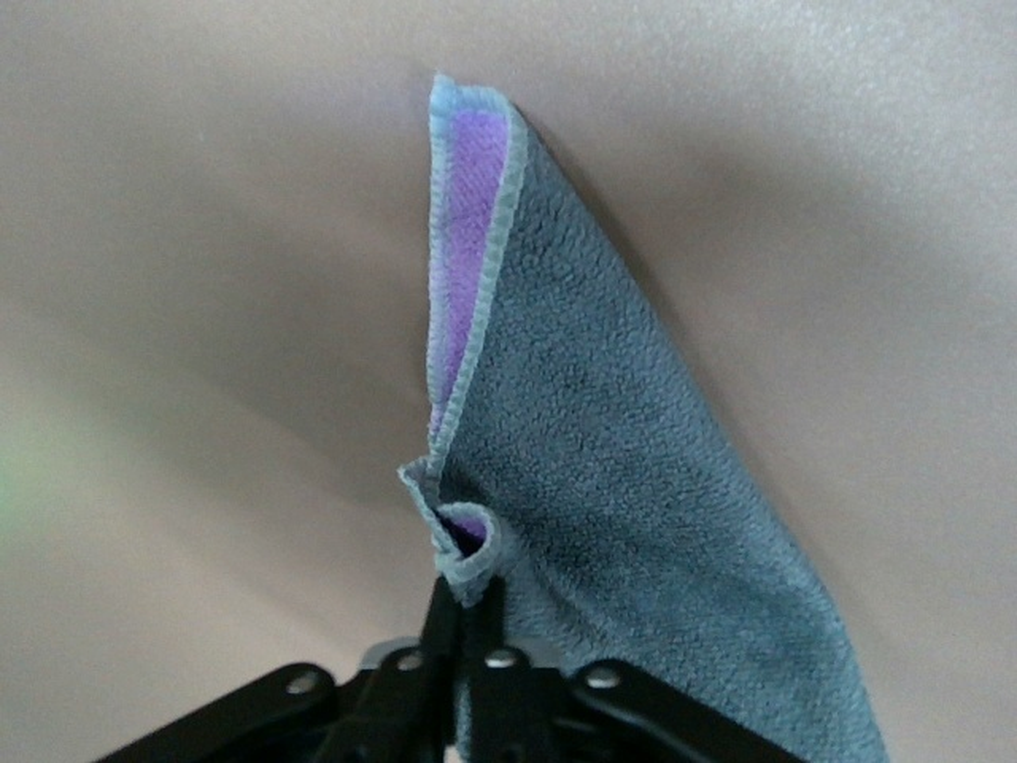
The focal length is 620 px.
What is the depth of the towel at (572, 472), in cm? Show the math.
Actual size ≈ 7.8 cm
Opposite edges: (436, 557), (700, 394)
Apparent size = √((700 - 436)² + (557 - 394)²) = 310 px
Depth = focal length · actual size / apparent size = 620 · 7.8 / 310 = 15.6 cm
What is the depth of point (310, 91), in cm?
15.2
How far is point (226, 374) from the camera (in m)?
0.197
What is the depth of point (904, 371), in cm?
14.1
